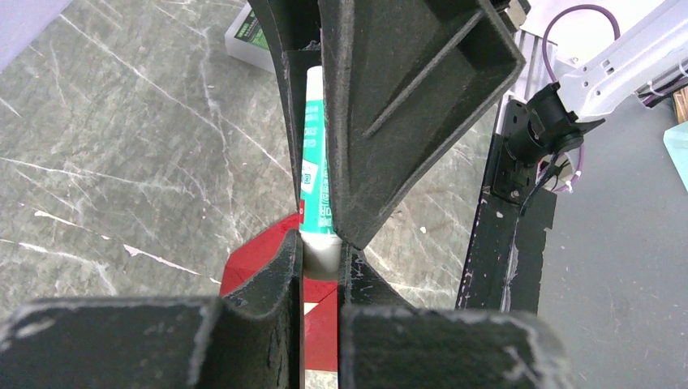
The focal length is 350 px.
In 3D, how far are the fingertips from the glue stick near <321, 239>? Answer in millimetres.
23 mm
